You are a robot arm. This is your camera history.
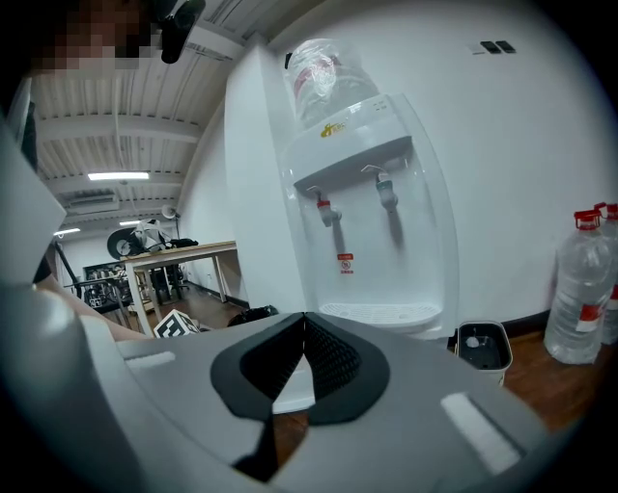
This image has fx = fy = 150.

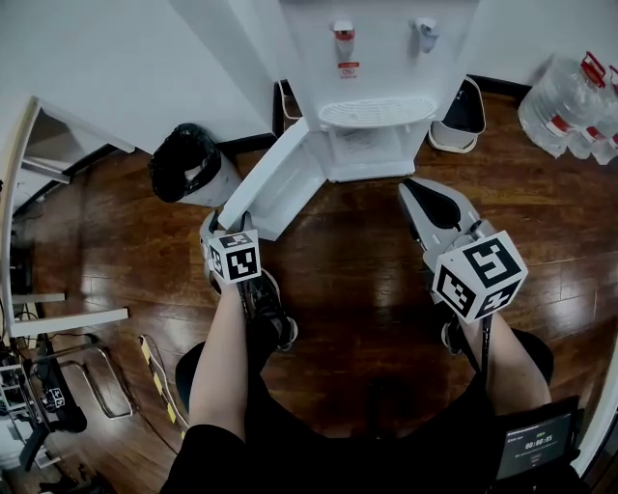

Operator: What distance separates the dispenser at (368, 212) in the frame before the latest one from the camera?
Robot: 25.3 centimetres
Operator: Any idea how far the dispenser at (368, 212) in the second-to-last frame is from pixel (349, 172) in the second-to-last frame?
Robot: 8.2 centimetres
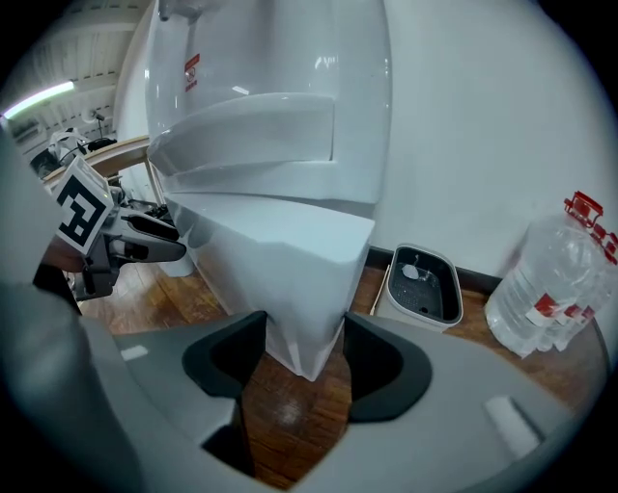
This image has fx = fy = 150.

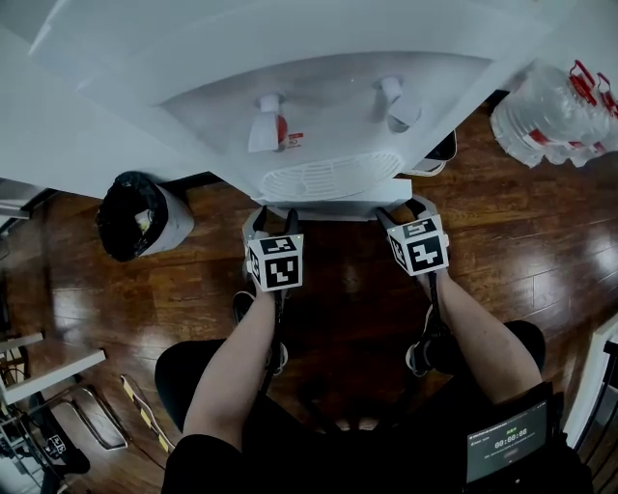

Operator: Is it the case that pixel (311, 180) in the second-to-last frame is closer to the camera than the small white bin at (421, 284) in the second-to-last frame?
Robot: yes
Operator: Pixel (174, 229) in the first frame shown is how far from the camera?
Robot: 307.6 centimetres
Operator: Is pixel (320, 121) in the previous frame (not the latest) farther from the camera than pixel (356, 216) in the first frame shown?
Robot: no
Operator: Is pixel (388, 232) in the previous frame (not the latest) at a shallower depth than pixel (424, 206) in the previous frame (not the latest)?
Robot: no
